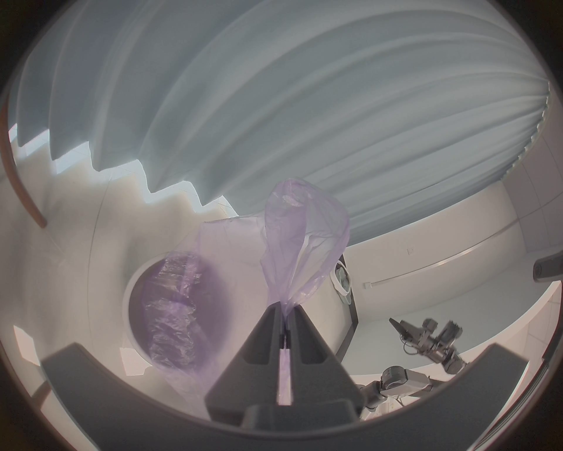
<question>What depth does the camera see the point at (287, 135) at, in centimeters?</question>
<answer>35.4cm</answer>
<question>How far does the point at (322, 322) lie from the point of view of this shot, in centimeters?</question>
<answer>105.9cm</answer>
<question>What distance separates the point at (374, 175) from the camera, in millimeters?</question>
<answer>583mm</answer>
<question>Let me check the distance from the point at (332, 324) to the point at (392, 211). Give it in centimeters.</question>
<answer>109.2cm</answer>
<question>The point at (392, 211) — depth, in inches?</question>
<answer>39.5in</answer>
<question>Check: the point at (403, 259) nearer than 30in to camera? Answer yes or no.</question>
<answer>No</answer>
